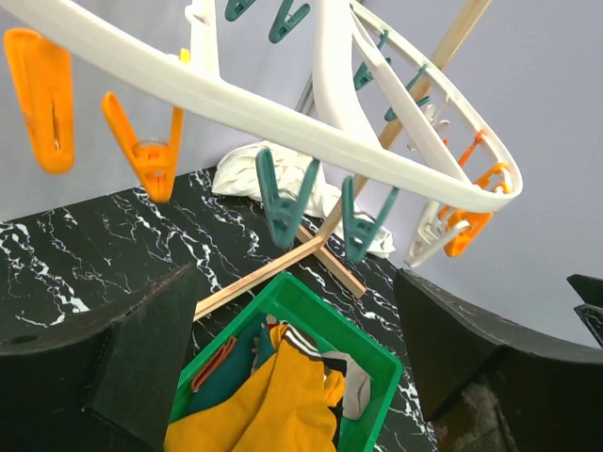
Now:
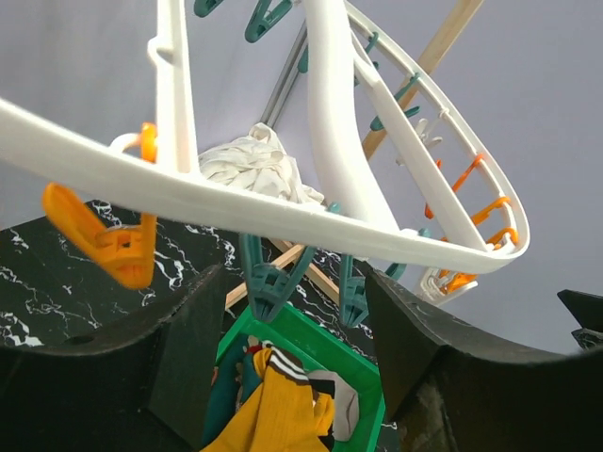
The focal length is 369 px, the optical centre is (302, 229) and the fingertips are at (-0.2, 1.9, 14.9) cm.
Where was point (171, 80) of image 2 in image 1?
[202, 31]
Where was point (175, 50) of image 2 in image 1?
[206, 16]
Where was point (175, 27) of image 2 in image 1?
[206, 5]
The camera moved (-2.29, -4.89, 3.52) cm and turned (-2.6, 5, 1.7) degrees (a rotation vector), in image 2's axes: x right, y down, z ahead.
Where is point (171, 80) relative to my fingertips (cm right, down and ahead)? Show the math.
In image 1: (202, 31)
Lens distortion: small
Without the rotation = (202, 31) rotated by (2.6, -5, -1.7) degrees = (157, 6)
Shift in y = 6 - 80 = -74 px
Pixels from centre = 6 - 229 = -223 px
Depth = (focal length * move down - pixels from centre * move ahead) / shift = (369 * (-4.89) - (-223) * 3.52) / (-74) = (-1804.41 - (-784.96)) / (-74) = -1019.45 / (-74) = 13.8 cm
Right of the camera = (x - centre x) * depth / focal length = (171 - 302) * 13.8 / 369 = -4.9 cm
Down from the camera = (y - centre y) * depth / focal length = (80 - 229) * 13.8 / 369 = -5.6 cm
From the fingertips = (right, down, depth) - fingertips = (-4.9, -5.6, 13.8) - (-0.2, 1.9, 14.9) = (-4.7, -7.5, -1.1) cm
Is that point where the fingertips would close? no
